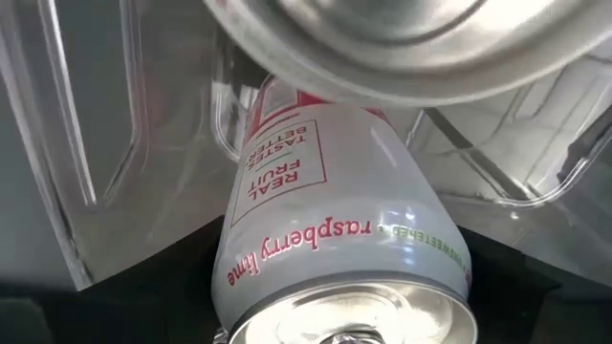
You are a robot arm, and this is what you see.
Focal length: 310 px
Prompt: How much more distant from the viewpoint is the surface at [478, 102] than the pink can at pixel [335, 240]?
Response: 9.6 cm

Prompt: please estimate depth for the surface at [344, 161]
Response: 7.8 cm

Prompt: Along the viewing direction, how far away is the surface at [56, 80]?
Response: 15.6 cm

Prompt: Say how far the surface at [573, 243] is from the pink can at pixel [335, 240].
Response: 24.4 cm

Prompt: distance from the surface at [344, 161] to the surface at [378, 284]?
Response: 3.0 cm

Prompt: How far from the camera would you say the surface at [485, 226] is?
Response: 21.2 cm

